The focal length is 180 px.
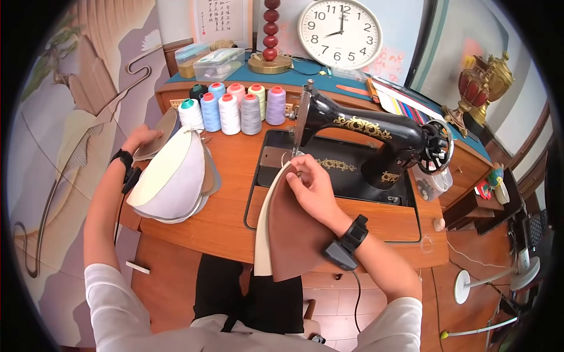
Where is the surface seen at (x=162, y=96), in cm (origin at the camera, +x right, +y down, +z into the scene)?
(-43.3, -31.4, 47.9)

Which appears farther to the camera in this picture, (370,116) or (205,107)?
(205,107)

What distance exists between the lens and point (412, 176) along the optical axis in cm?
44.0

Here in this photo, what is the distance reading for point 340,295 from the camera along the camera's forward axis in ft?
3.345

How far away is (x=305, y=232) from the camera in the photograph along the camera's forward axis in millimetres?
315

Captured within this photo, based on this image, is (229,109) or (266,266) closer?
(266,266)

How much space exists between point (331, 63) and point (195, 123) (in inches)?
21.00

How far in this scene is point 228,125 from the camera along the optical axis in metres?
0.426

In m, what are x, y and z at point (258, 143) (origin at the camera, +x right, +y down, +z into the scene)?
(-0.064, -0.105, 0.453)

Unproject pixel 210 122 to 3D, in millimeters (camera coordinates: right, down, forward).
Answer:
(-197, -166, 433)

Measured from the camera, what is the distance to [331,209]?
30.3cm

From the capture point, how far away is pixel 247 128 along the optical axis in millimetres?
443

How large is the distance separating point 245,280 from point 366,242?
0.387m

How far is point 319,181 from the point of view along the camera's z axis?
0.304 m

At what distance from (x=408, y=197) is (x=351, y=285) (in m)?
0.875

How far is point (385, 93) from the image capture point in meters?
0.450

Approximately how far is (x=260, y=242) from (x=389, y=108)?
0.488m

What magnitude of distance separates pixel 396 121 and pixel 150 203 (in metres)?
0.498

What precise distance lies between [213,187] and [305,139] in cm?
21.5

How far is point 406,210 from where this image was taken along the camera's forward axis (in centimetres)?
38.3
